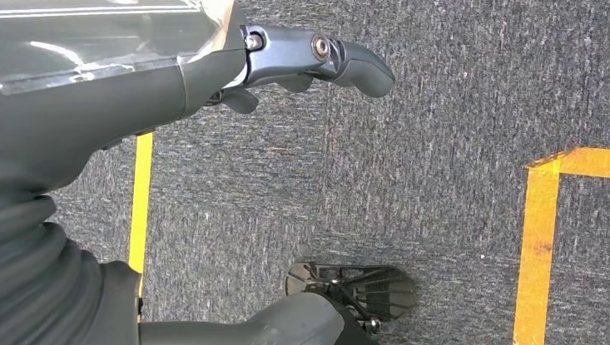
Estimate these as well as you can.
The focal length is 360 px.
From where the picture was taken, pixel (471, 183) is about 0.30 meters away.
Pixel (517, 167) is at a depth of 0.29 meters.
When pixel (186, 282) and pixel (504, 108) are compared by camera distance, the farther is pixel (186, 282).
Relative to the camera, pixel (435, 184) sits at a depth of 0.30 meters.
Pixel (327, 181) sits 0.33 meters from the camera.
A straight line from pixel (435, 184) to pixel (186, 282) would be 0.27 meters long.
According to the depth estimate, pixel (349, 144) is 0.32 meters from the camera.
